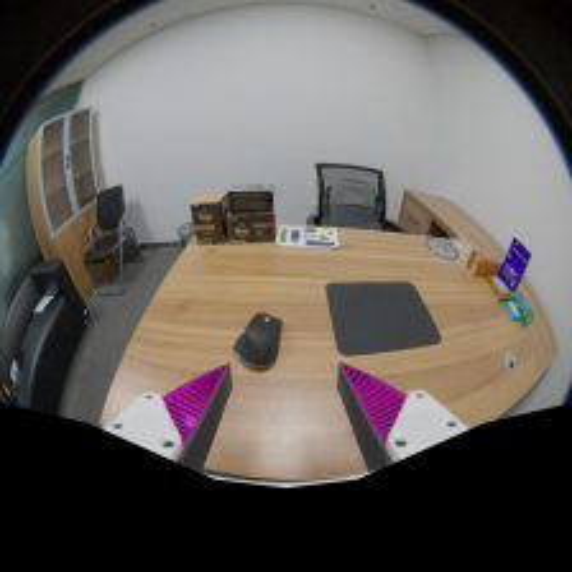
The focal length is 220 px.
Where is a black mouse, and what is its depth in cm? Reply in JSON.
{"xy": [259, 343], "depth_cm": 36.4}
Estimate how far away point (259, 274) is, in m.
0.572
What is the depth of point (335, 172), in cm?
112.9
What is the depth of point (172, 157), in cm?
154.1
